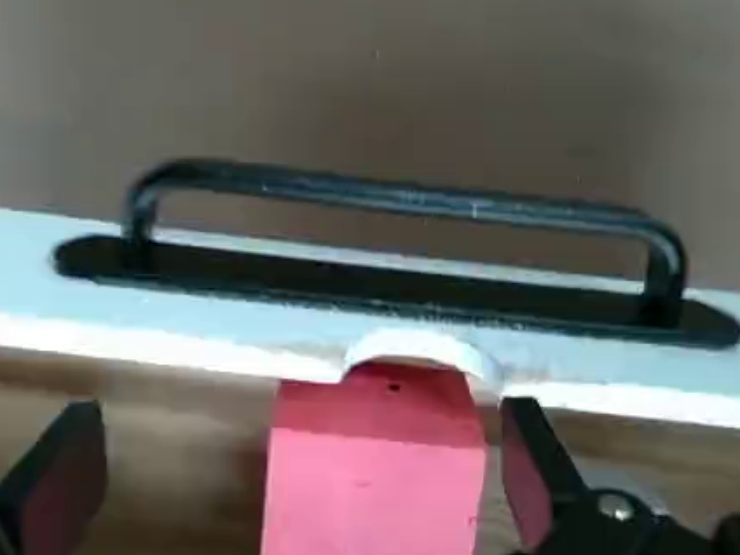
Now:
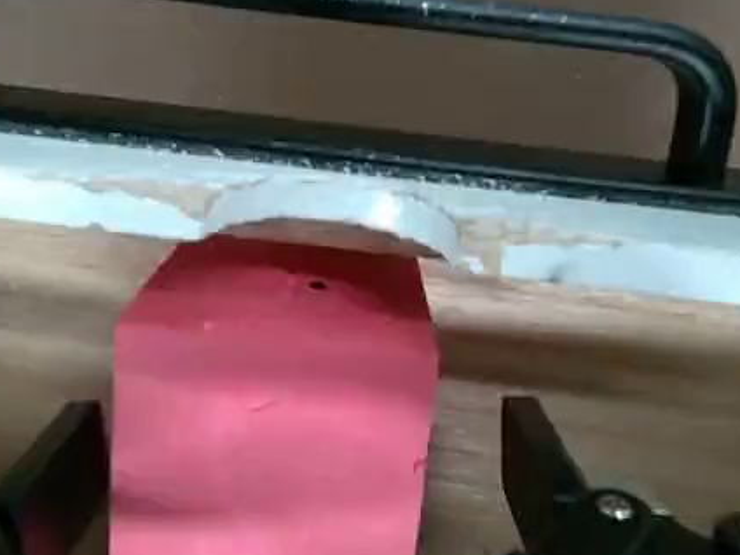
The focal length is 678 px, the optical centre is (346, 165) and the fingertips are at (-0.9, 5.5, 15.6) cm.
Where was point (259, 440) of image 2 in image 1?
[361, 506]
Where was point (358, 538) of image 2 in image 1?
out of view
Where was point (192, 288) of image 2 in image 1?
[313, 394]
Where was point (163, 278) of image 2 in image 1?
[294, 389]
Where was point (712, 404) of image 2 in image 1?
[681, 466]
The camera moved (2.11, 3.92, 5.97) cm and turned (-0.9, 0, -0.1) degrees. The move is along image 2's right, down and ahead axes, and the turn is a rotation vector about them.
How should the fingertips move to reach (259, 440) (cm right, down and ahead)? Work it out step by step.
Same point in image 1: (361, 506)
Lens distortion: small
Without the rotation = (361, 506) rotated by (0.9, 0, 0.1) degrees = (360, 493)
Shift in x = 360 - 259 = 101 px
Pixels from centre = 360 - 346 = 14 px
Depth = (focal length * move right - pixels from centre * move ahead) / shift = (678 * 2.11 - 14 * 5.97) / 101 = (1430.58 - 83.58) / 101 = 1347 / 101 = 13.3 cm
Right of the camera = (x - centre x) * depth / focal length = (259 - 346) * 13.3 / 678 = -1.7 cm
Down from the camera = (y - centre y) * depth / focal length = (440 - 165) * 13.3 / 678 = 5.4 cm
From the fingertips = (right, down, depth) - fingertips = (-1.7, 5.4, 13.3) - (-0.9, 5.5, 15.6) = (-0.8, -0.1, -2.3) cm
Between the fingers? yes
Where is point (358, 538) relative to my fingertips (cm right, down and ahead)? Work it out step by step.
Same point in image 1: out of view, so can't triangulate
Depth by eye ≈ 13.7 cm
Right of the camera = (x - centre x) * depth / focal length = (358 - 346) * 13.7 / 678 = 0.2 cm
Down from the camera = (y - centre y) * depth / focal length = (538 - 165) * 13.7 / 678 = 7.5 cm
From the fingertips = (right, down, depth) - fingertips = (0.2, 7.5, 13.7) - (-0.9, 5.5, 15.6) = (1.1, 2.0, -1.9) cm
Between the fingers? no
